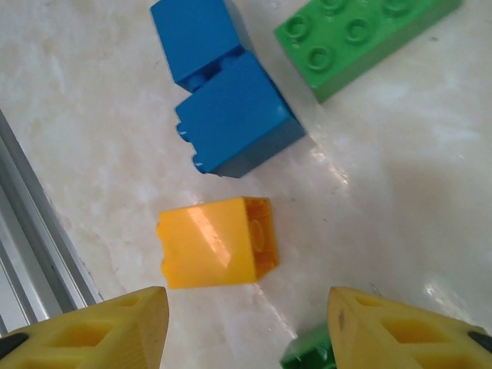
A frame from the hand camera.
1. Length of the orange brick @ (x=216, y=242)?
48 mm.
2. In the real world, how wide is the orange brick @ (x=216, y=242)?
I'd say 31 mm.
